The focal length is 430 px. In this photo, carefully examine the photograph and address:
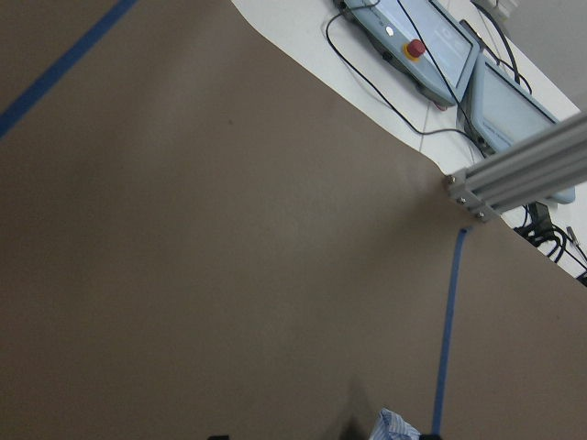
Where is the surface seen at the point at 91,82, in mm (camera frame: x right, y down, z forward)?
(-144, -100, 302)

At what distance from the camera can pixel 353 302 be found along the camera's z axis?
361 millimetres

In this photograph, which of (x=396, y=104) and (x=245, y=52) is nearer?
(x=245, y=52)

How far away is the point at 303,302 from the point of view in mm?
334

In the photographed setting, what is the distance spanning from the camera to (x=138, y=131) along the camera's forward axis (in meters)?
0.31

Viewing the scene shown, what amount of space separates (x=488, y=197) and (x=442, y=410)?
22.8 centimetres

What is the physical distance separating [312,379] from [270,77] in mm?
268

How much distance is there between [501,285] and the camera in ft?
1.59

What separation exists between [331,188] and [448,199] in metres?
0.16

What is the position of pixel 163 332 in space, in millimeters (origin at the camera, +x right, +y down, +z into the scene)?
(-83, 70, 271)

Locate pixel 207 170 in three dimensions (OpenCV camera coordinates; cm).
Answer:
(-6.7, -4.1, 32.9)

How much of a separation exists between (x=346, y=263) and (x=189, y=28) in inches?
9.59

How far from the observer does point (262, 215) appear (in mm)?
342

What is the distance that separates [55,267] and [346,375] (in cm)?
21.8

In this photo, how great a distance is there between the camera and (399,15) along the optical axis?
71.3 centimetres

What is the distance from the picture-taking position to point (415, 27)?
2.362 feet

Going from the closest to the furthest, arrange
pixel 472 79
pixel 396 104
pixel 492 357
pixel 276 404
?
pixel 276 404, pixel 492 357, pixel 396 104, pixel 472 79

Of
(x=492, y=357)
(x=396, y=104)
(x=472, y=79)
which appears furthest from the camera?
(x=472, y=79)

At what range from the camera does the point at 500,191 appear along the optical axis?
0.45 metres

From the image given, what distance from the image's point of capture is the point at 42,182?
262mm

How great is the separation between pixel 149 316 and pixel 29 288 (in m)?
0.07

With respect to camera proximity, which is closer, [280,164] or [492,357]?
[280,164]
